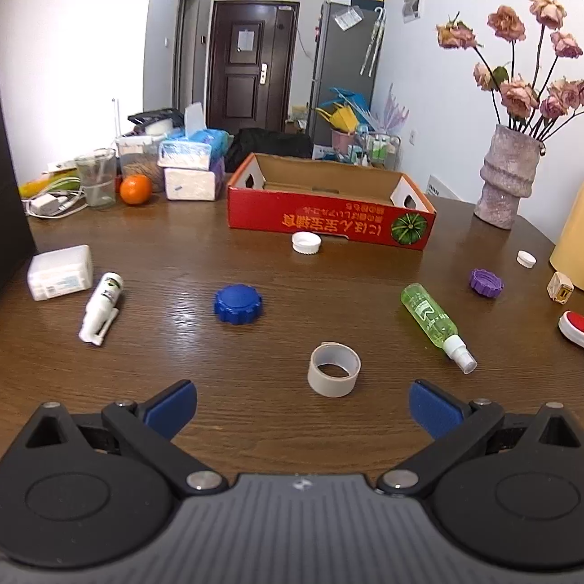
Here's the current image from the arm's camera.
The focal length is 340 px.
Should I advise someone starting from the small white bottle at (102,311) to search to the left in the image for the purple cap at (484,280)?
No.
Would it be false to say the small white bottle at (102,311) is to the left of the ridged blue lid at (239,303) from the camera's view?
No.
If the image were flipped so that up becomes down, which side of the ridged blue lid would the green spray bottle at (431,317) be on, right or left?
Right.
